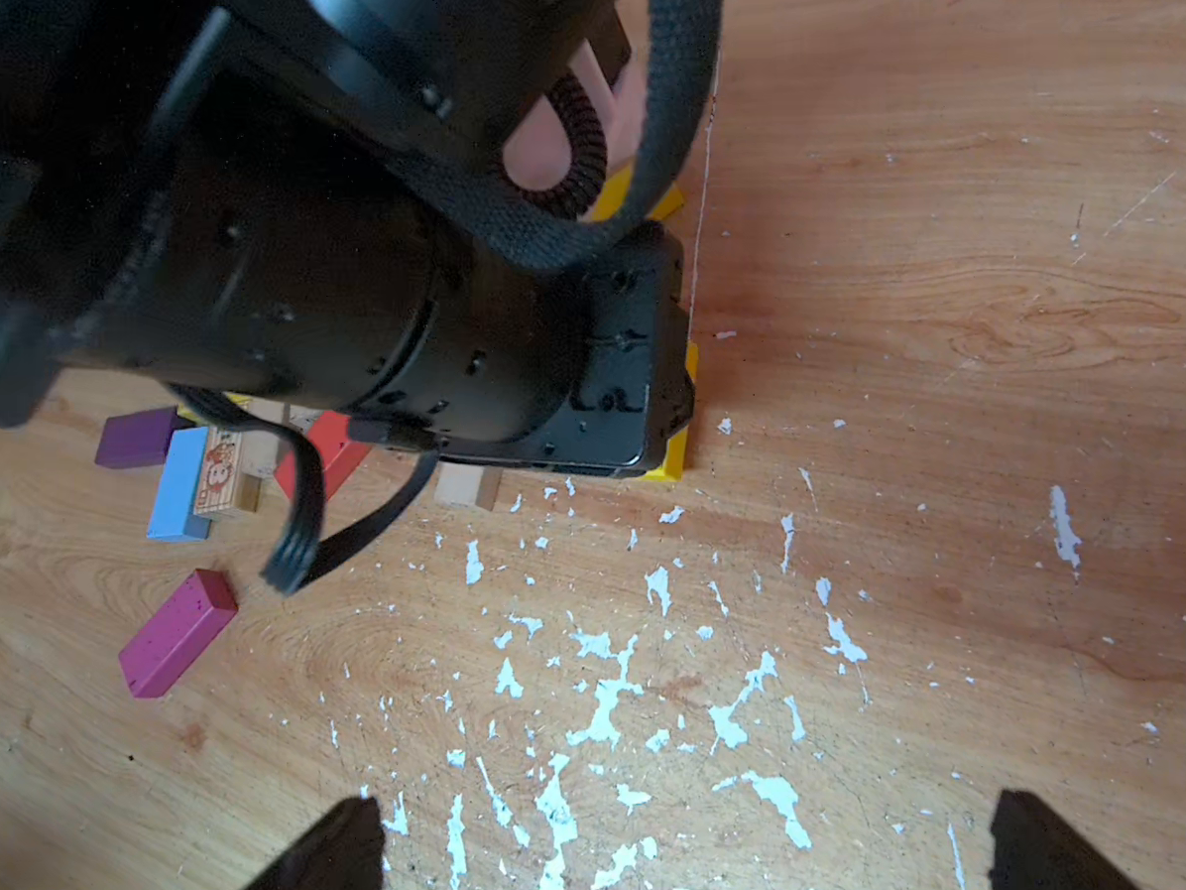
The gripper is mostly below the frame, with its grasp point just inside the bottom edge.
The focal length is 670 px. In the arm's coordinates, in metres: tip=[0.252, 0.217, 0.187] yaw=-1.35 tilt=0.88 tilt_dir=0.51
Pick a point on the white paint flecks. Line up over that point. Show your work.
White paint flecks: pixel (601, 707)
Going straight down, the gripper lands at: (845, 771)
Offset right in the picture ≈ -0.100 m
Offset up in the picture ≈ 0.020 m
Picture right, in the arm's axes = (cos(yaw), sin(yaw)) = (cos(-1.35), sin(-1.35)) = (0.219, -0.976)
Picture up, in the arm's axes = (-sin(yaw), cos(yaw)) = (0.976, 0.219)
Move = offset right × picture right + offset up × picture up = -0.100 × (0.219, -0.976) + 0.020 × (0.976, 0.219) = (-0.002, 0.102) m
Target = tip + move = (0.252, 0.217) + (-0.002, 0.102) = (0.250, 0.319) m
Length of the move = √((-0.002)² + 0.102²) = 0.102 m
Lined up to begin with (within 0.02 m)? 0.102 ≥ 0.02, so no
